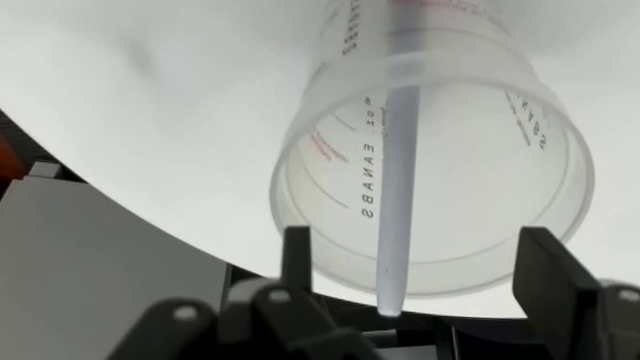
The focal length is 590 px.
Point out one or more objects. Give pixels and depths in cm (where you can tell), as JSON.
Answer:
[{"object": "cup", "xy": [469, 143]}, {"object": "pen", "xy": [397, 184], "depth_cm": 18.2}]

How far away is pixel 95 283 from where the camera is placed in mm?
1128

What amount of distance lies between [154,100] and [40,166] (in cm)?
115.0

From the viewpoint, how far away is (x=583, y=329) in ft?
0.429

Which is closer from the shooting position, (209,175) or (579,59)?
(579,59)

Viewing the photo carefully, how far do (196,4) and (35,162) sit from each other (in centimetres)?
121.3

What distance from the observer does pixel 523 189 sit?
7.98 inches

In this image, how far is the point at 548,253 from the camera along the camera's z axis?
5.77 inches

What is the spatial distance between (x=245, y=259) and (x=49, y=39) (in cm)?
18.6

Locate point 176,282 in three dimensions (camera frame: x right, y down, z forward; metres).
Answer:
(-0.287, 0.206, 1.176)

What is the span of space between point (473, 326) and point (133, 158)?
0.754 meters

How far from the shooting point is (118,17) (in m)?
0.265

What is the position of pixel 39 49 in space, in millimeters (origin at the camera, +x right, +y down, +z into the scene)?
(-131, -61, 276)

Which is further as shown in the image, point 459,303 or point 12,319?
point 12,319

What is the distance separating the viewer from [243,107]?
0.984 feet

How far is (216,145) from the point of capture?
1.049ft

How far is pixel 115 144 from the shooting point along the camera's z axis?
1.048 feet

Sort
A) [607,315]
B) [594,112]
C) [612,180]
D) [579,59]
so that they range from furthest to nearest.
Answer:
[612,180], [594,112], [579,59], [607,315]
